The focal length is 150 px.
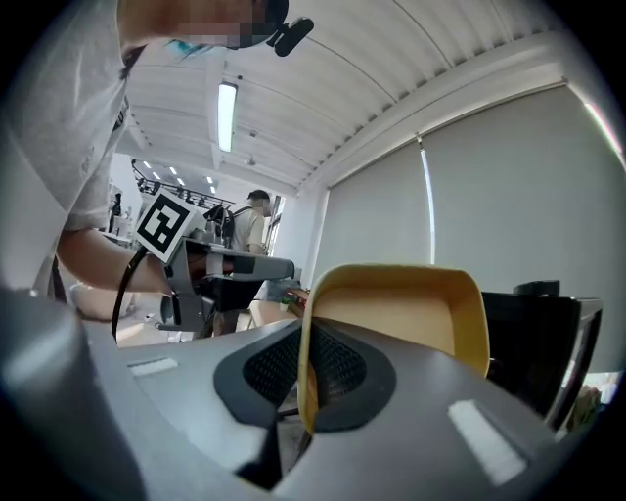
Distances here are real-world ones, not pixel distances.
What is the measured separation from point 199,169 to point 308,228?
2.66 metres

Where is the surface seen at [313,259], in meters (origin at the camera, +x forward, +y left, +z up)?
(2.480, -0.023, -0.187)

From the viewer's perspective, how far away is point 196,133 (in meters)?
1.70

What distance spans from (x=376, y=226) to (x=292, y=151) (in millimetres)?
1811

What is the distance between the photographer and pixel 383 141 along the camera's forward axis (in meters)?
1.39

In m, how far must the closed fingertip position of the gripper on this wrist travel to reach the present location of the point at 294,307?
1.74

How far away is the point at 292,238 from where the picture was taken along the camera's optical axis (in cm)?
313.2

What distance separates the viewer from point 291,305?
1.77m

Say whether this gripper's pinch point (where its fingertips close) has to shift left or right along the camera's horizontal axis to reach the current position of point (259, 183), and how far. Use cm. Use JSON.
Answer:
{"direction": "left", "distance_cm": 115.6}

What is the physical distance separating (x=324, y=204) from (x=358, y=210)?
0.87 meters

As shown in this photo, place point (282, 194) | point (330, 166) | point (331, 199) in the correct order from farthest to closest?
point (282, 194) → point (331, 199) → point (330, 166)

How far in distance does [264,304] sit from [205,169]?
2.93 metres

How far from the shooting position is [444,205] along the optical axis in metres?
0.91

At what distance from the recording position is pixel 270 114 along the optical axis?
1495 millimetres

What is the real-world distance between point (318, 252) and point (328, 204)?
0.87 metres

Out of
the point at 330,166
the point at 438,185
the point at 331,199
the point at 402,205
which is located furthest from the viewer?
the point at 331,199

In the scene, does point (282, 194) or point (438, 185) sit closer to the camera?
point (438, 185)

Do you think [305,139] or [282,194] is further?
[282,194]

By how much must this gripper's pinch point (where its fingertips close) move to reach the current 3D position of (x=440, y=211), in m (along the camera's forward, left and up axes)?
(0.834, -1.025, 0.345)

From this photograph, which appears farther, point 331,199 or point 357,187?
point 331,199

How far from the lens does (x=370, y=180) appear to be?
1721 millimetres

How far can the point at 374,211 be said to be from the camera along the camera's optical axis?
5.256ft

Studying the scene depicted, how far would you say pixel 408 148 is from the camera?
125.5 cm

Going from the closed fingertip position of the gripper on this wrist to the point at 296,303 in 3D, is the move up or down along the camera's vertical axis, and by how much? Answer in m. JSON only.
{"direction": "down", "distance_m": 0.644}

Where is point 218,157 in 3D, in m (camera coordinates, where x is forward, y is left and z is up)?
(2.208, 1.722, 1.690)

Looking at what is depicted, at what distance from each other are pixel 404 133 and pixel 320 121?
102.4cm

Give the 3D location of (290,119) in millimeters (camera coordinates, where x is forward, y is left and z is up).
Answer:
(1560, 275, 1677)
